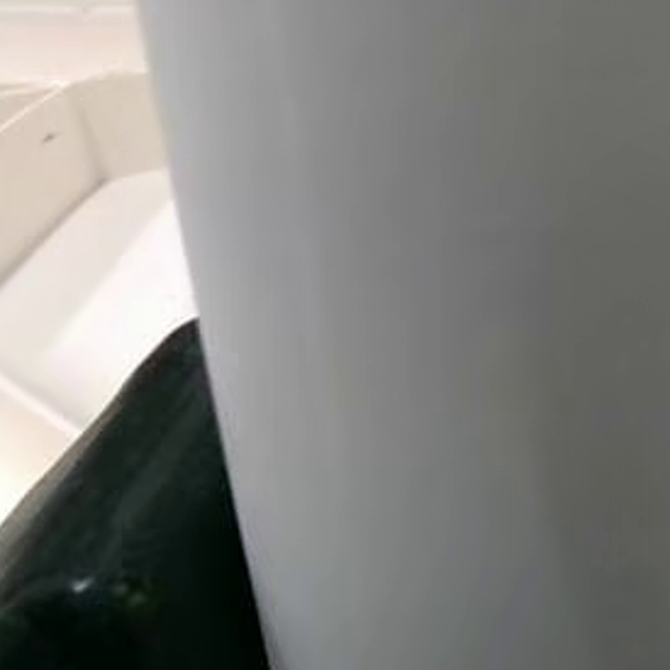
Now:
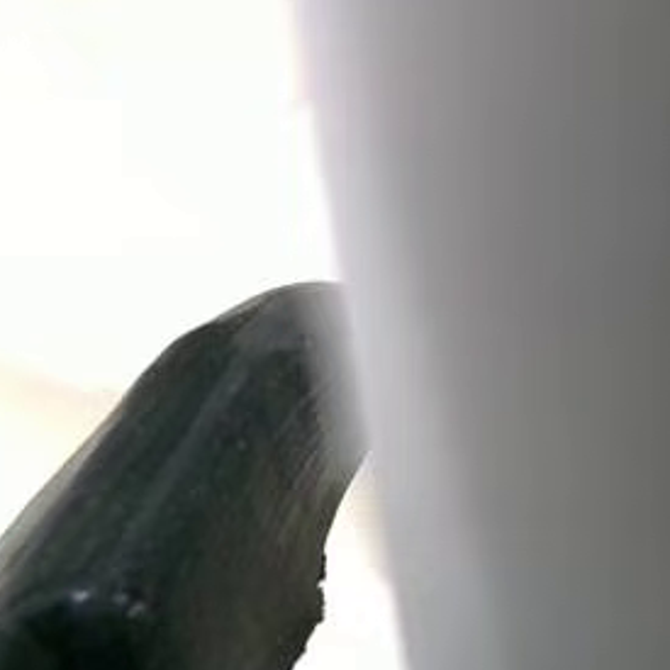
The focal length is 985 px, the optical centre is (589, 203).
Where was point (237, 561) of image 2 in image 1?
on the gripper
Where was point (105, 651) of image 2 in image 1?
on the gripper
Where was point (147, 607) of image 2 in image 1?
on the gripper
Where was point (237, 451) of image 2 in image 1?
on the gripper
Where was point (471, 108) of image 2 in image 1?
out of view
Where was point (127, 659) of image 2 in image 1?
on the gripper
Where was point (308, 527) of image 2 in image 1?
on the gripper
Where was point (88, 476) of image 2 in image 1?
on the gripper
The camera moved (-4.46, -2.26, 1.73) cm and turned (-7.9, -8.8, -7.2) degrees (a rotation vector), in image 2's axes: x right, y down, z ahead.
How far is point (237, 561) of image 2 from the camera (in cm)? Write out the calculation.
In image 1: it moves with the camera, so can't triangulate
Depth by eye ≈ 6.5 cm
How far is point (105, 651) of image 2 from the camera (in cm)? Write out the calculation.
In image 1: it moves with the camera, so can't triangulate
Depth by eye ≈ 5.7 cm
